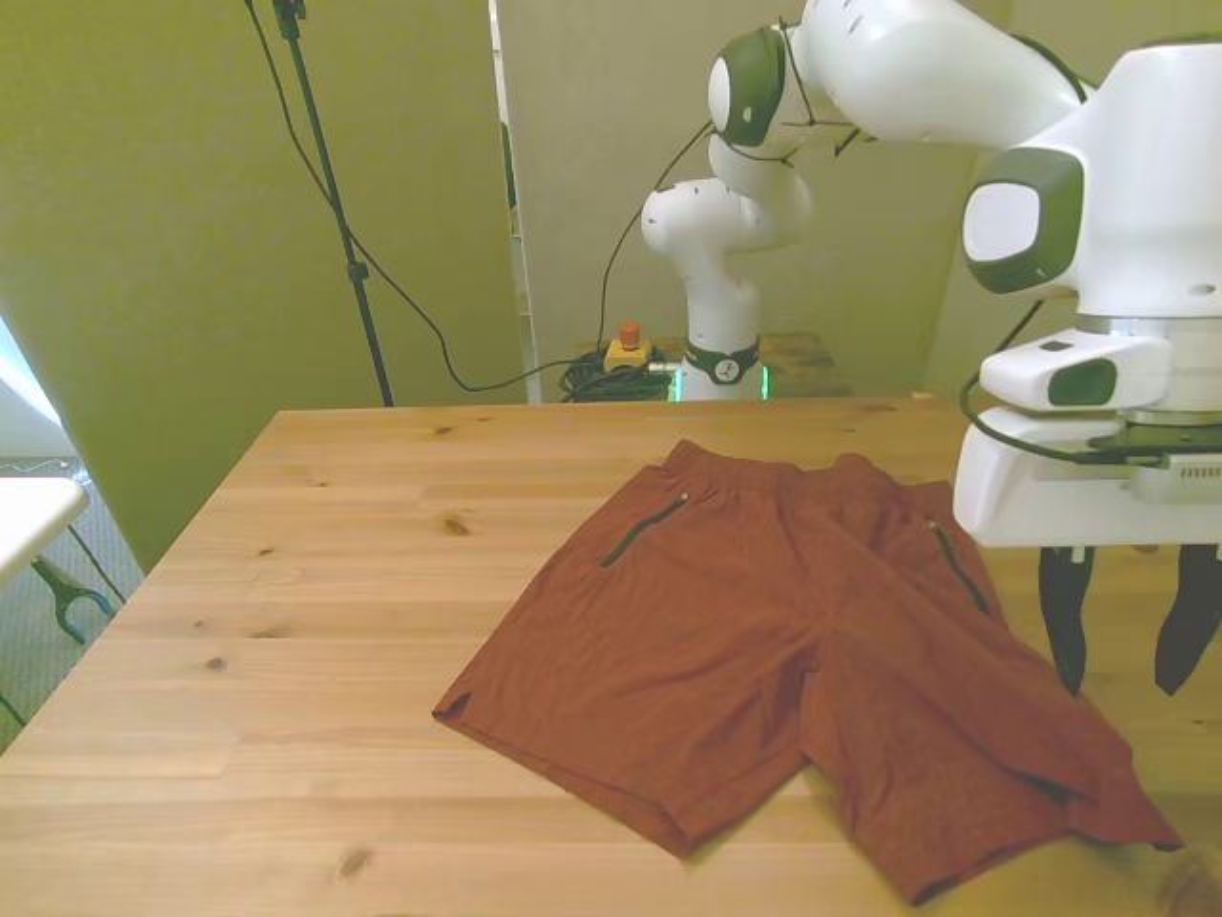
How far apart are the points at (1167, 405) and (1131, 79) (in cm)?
16.2
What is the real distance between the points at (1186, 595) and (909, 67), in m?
0.409
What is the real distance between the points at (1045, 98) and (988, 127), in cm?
4.2
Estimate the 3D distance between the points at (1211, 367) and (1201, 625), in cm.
15.8
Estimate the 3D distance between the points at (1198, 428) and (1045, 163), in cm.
16.0
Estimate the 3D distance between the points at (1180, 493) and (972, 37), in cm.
36.3
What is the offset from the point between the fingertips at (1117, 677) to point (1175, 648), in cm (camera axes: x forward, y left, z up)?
-1.3, -2.4, 2.0
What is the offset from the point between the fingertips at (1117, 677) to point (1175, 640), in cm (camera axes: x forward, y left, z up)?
-1.3, -2.4, 2.5
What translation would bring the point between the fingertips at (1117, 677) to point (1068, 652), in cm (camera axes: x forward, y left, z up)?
-1.3, 3.7, 1.8
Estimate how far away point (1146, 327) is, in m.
0.371
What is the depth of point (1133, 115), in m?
0.366
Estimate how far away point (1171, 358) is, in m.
0.365
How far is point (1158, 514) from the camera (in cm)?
40.5
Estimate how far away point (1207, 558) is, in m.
0.416
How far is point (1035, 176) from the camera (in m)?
0.412
